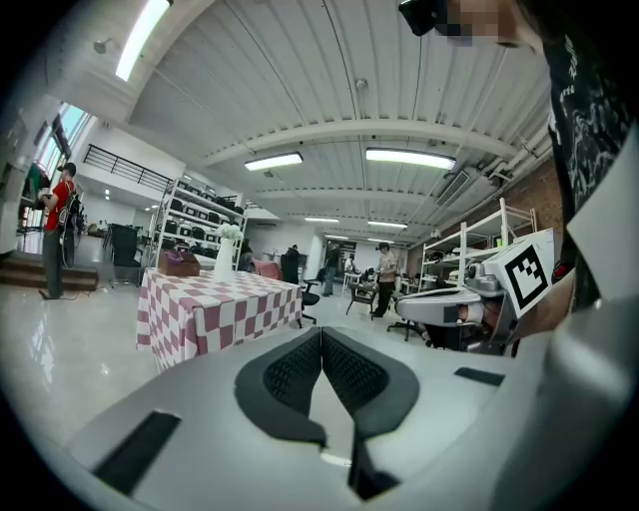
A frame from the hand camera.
Depth of the point at (x=190, y=228) from the viewer?
=> About 2.45 m.
Out of the point at (x=346, y=305) and the point at (x=319, y=259), which is closer in?
=> The point at (x=346, y=305).
Could you work out the distance between the point at (x=319, y=259) and the point at (x=293, y=174)?
=> About 3.31 m.
What's the distance from my viewpoint to the point at (x=293, y=174)?
=> About 3.25 m.
